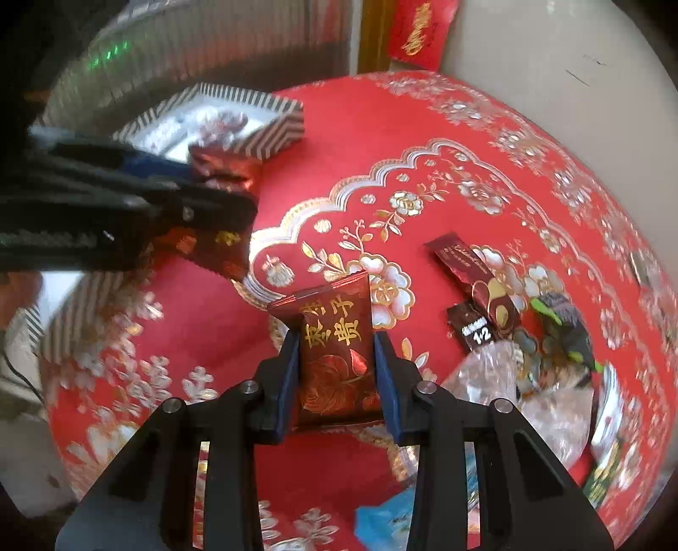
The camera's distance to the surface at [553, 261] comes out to 17.8 cm.
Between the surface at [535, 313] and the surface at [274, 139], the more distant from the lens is the surface at [274, 139].
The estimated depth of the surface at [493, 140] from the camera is 26.9 cm.
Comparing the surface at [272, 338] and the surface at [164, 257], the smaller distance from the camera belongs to the surface at [272, 338].
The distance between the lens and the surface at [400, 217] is 18.9 cm.
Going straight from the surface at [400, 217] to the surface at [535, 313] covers 13.1 cm.
